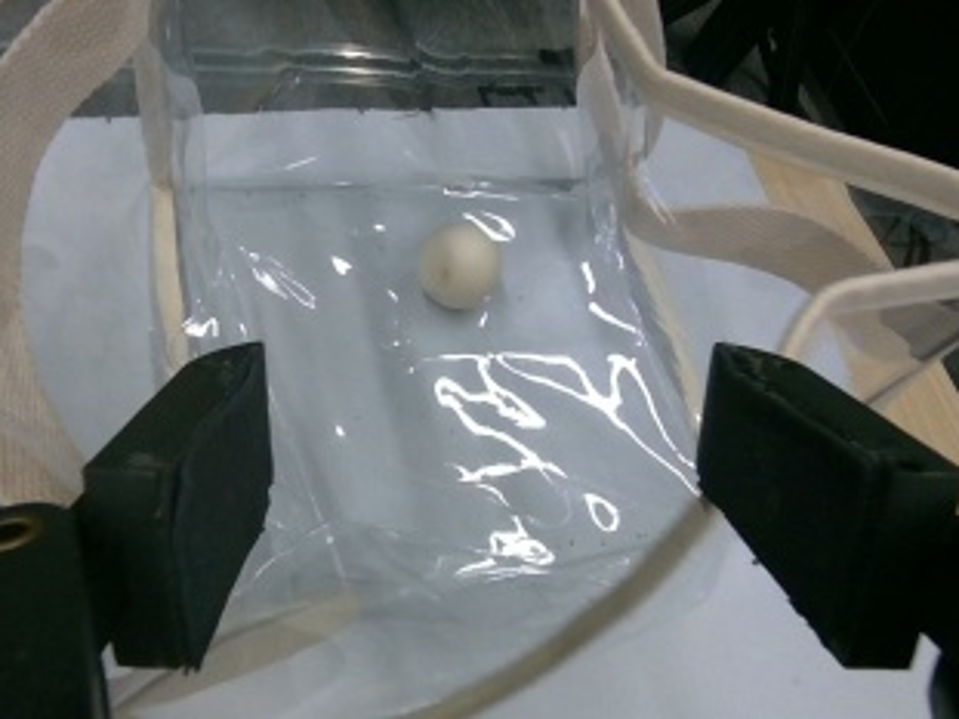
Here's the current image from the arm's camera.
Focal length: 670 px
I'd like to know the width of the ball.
4.2 cm
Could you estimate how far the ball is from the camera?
33.7 cm
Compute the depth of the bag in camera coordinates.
29.6 cm
